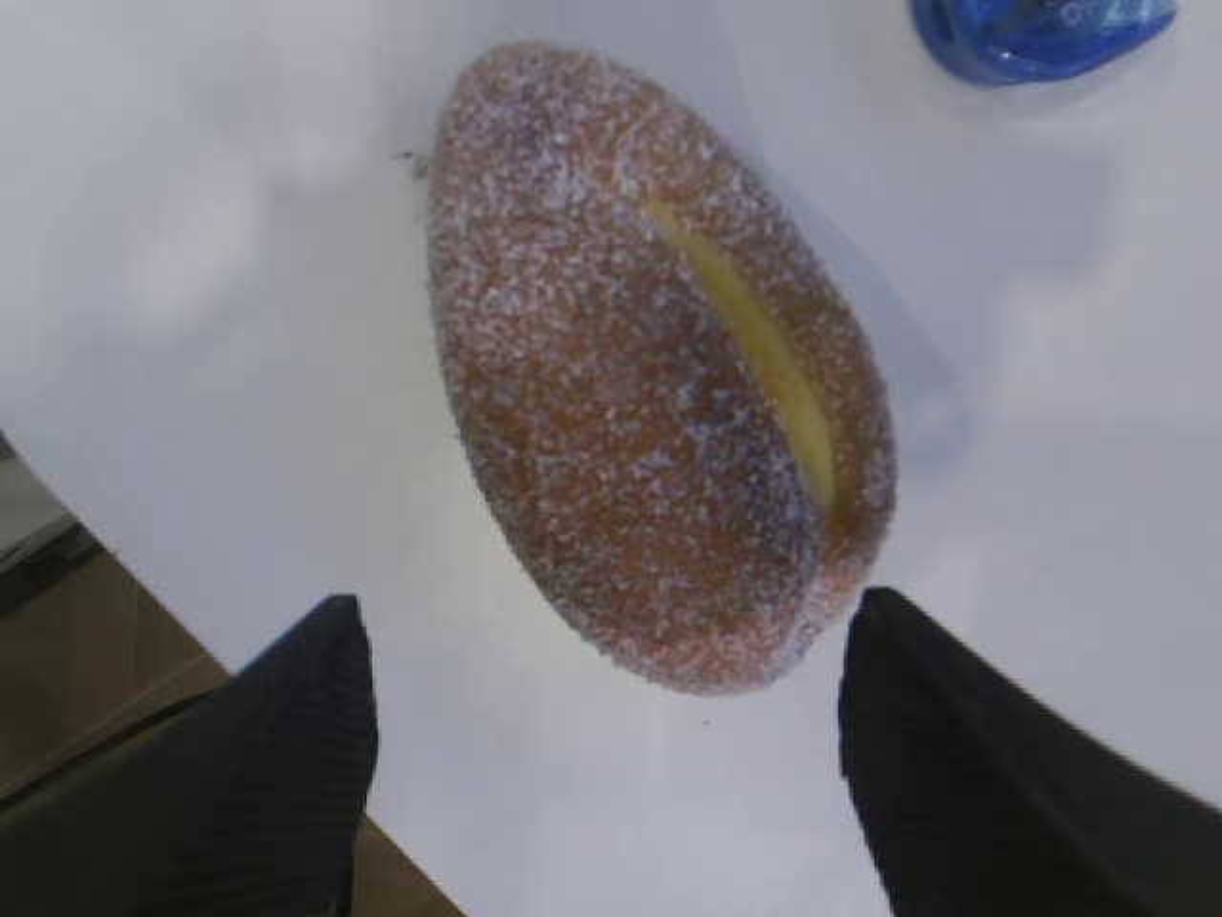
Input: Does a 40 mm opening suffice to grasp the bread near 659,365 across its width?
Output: No.
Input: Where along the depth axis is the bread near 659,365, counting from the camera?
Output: 12.4 cm.
